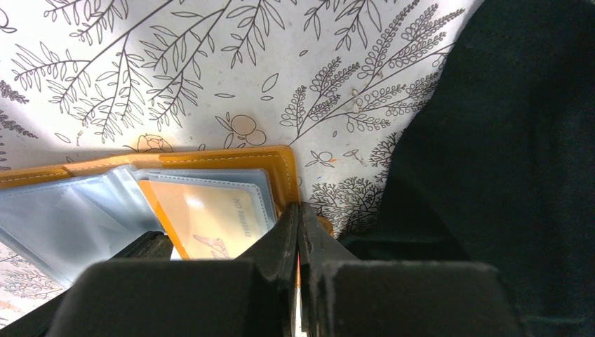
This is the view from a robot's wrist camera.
Depth of point x=94, y=68 from the viewer?
10.9 centimetres.
How far off is point x=556, y=236 from point x=112, y=148?
17.5 centimetres.
From where this photo was taken, how far away is point x=306, y=243?
9.2 centimetres.
Determine the distance from point x=94, y=68 to point x=375, y=96.
10.2 centimetres.
If I'm looking through this camera, how far away is point x=375, y=96?
11.0 centimetres.
the camera and point x=323, y=132 more than 20 centimetres apart?
No.
